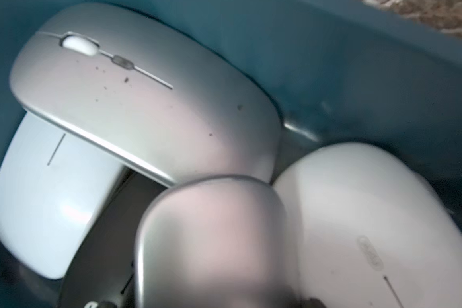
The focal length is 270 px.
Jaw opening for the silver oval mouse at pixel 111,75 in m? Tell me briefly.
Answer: Around 0.054 m across.
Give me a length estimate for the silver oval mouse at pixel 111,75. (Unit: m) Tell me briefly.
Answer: Somewhere around 0.107 m.
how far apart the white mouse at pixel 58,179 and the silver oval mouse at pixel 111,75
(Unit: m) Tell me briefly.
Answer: Somewhere around 0.054 m.
